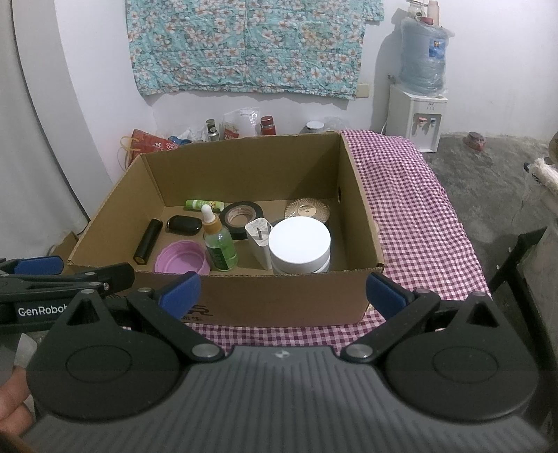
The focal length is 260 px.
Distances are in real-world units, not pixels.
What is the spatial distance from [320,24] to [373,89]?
49.8cm

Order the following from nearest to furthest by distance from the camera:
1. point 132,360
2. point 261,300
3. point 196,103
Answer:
1. point 132,360
2. point 261,300
3. point 196,103

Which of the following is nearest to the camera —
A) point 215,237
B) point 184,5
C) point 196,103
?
point 215,237

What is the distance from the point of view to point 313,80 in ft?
4.269

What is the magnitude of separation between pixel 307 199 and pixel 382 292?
0.283 m

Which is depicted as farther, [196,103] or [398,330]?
[196,103]

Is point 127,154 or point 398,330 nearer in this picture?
point 398,330

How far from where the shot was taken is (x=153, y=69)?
3.853ft

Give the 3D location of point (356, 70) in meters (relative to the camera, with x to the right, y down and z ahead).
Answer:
(0.428, -0.830, 1.253)

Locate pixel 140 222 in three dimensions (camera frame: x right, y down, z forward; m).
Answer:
(-0.234, 0.010, 0.384)

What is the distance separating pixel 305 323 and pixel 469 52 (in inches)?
71.36

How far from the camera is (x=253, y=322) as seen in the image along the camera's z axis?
26.2 centimetres

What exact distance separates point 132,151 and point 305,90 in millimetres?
974

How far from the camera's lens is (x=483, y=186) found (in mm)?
1201

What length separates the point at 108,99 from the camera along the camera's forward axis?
0.939 meters

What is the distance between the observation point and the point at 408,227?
0.356 m

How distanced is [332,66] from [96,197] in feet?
4.674

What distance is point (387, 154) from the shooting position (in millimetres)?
487

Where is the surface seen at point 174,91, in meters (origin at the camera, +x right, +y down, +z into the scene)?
(-0.623, -0.731, 1.287)

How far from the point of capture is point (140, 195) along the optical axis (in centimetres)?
38.4

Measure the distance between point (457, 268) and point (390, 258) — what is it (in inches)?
4.03

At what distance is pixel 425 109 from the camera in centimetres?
115.2

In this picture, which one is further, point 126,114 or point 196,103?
point 196,103
